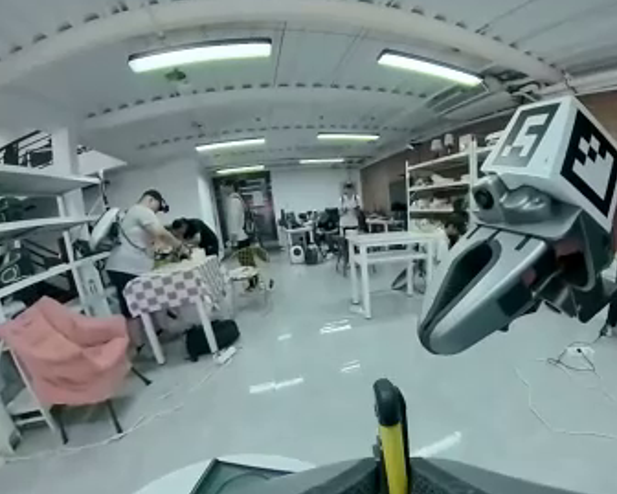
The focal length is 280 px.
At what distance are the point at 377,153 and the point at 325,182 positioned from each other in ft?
5.067

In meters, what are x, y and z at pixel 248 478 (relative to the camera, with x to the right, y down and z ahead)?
(-0.117, 0.347, 0.347)

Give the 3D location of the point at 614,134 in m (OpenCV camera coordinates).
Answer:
(4.096, -2.024, 2.535)

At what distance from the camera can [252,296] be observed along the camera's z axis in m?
5.221

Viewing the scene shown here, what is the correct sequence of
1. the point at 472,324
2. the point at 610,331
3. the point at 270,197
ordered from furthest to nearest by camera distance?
the point at 270,197, the point at 610,331, the point at 472,324

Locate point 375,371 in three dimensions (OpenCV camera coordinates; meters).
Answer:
(0.548, 1.068, 2.174)

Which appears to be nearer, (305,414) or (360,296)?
(305,414)

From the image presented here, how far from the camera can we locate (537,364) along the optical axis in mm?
1731

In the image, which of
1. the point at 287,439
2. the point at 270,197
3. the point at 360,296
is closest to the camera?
the point at 287,439

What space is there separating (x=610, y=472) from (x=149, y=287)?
3947 mm

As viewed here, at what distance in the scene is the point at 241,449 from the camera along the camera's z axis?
4.945 ft

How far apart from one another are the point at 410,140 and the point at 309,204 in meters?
3.126

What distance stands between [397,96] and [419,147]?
1.764 meters

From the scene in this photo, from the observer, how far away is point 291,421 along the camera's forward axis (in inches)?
67.56

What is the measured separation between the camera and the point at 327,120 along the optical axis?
273.21 inches

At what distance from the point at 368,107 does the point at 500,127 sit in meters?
2.826

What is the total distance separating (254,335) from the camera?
337.6 centimetres

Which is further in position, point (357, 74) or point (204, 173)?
point (204, 173)

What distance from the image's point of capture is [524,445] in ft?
3.310

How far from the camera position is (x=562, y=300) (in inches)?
6.04

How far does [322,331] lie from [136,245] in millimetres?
2300

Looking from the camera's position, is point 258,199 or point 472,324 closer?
point 472,324

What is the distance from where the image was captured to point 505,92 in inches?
154.61
